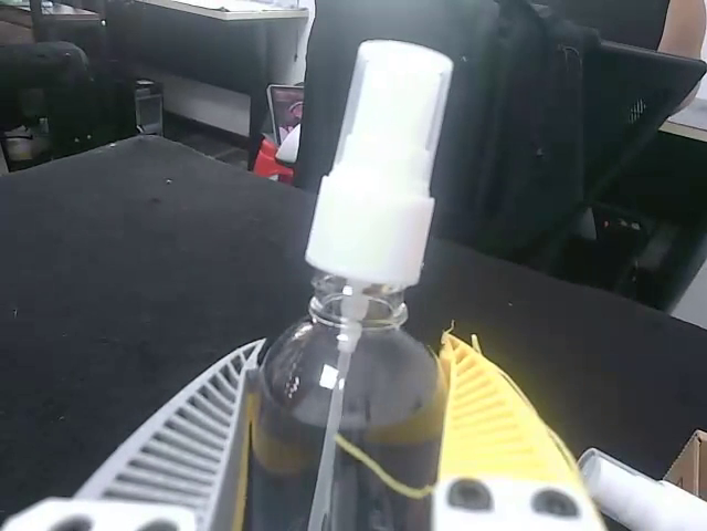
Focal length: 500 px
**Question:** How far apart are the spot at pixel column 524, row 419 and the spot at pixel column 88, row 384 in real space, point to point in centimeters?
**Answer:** About 27.5 centimetres

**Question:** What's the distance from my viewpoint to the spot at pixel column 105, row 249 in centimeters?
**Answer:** About 41.0 centimetres

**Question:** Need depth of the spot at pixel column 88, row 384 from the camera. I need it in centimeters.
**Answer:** About 29.6 centimetres

